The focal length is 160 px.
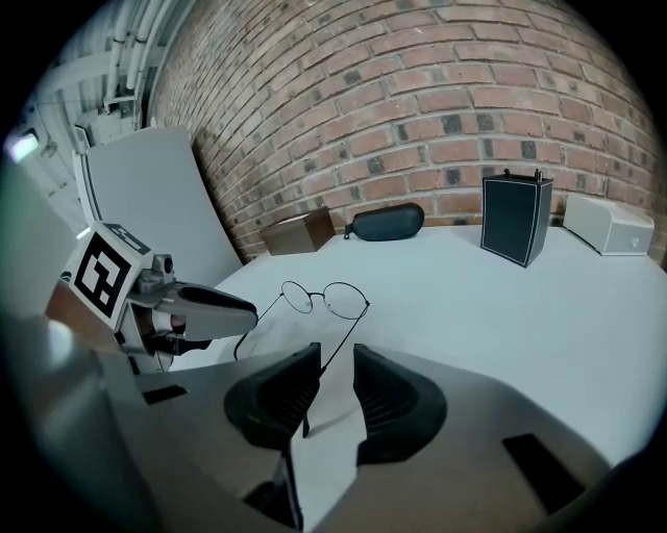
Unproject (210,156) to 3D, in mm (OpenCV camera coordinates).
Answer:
(-619, -542, 547)

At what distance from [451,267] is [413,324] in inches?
4.73

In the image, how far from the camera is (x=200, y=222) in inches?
22.70

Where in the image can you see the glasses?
[325, 295]

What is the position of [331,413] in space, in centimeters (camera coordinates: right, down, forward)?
(-0.4, 12.3, 10.4)

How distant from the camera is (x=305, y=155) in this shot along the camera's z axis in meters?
0.396

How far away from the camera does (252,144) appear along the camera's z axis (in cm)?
43.4

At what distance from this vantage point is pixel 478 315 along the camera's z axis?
0.130 meters

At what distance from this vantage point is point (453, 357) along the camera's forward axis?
0.110 meters

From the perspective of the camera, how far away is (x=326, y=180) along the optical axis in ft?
1.366

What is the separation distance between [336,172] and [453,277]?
37.9cm

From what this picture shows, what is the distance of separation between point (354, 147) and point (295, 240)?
29.0 cm

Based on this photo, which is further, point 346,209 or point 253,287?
point 346,209

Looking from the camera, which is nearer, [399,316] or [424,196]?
[399,316]

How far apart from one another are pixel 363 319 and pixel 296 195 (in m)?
0.457

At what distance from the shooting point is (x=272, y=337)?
199 millimetres

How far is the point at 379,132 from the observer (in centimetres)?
29.2

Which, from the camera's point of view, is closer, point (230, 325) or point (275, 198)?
point (230, 325)
